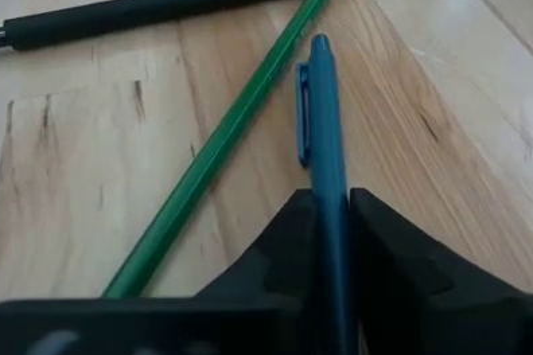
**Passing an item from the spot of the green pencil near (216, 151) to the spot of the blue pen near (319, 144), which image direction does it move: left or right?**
right

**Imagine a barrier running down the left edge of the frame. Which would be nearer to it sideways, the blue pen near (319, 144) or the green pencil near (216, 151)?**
the green pencil

